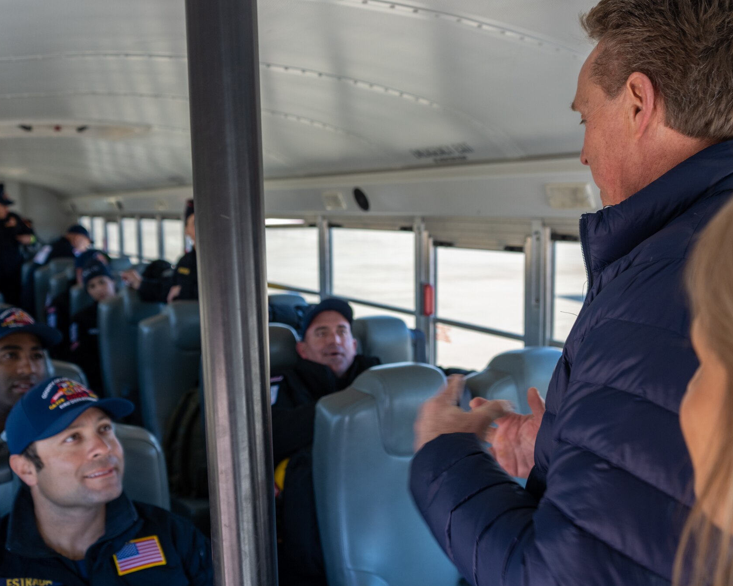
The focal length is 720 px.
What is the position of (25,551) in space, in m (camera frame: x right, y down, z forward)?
(-0.97, 0.73, 2.05)

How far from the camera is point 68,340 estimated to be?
6.90 m

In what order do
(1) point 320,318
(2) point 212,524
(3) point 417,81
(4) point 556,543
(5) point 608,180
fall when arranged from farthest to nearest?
(1) point 320,318, (3) point 417,81, (5) point 608,180, (2) point 212,524, (4) point 556,543

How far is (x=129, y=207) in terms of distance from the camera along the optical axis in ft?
37.0

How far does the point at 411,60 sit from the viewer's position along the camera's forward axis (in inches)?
118

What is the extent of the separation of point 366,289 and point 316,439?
13.2 ft

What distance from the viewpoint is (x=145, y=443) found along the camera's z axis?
260 cm

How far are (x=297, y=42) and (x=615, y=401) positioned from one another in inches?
98.9

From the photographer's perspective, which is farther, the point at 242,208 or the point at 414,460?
the point at 414,460

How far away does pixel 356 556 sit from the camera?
92.7 inches

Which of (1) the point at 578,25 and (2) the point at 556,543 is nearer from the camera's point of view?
(2) the point at 556,543

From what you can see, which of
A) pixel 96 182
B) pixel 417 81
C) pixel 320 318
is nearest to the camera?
pixel 417 81

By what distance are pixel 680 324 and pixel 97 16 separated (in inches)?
102

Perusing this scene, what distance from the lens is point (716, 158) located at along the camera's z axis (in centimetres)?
100

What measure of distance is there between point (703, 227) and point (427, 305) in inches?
179

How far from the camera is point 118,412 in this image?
2.49 meters

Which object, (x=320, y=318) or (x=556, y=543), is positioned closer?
(x=556, y=543)

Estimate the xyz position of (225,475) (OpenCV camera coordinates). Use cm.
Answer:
(-18, 23, 90)

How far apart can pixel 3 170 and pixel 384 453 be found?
34.4ft

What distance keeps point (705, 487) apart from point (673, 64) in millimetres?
690

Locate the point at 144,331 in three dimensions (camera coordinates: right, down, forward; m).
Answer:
(-1.34, 0.23, 4.37)

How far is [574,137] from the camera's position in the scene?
3.35 meters

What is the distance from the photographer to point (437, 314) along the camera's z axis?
5.50 m
